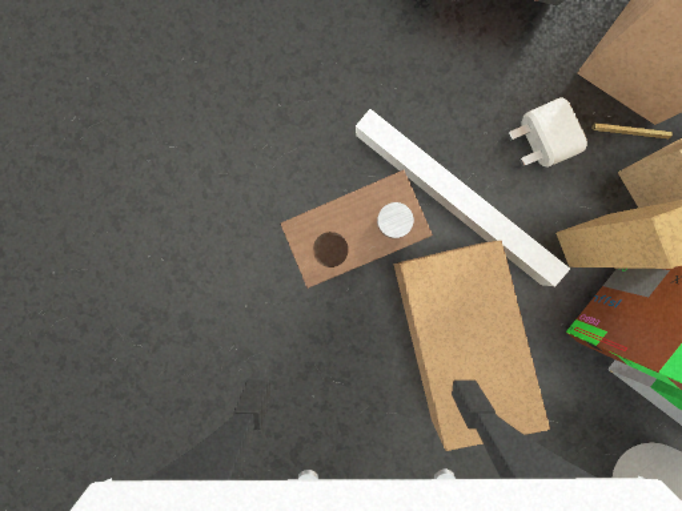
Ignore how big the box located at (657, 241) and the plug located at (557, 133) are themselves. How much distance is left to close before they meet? 5 centimeters
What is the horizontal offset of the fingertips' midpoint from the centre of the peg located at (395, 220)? 8 centimeters
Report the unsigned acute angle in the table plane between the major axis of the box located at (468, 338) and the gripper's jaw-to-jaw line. 76 deg
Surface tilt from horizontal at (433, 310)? 0 deg
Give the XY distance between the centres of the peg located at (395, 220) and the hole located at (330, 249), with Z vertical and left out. 4 centimeters
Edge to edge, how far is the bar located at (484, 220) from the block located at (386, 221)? 2 centimeters
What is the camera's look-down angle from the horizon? 87 deg
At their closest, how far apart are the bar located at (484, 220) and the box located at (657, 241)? 1 centimeter
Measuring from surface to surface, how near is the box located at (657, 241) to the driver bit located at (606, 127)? 6 centimeters
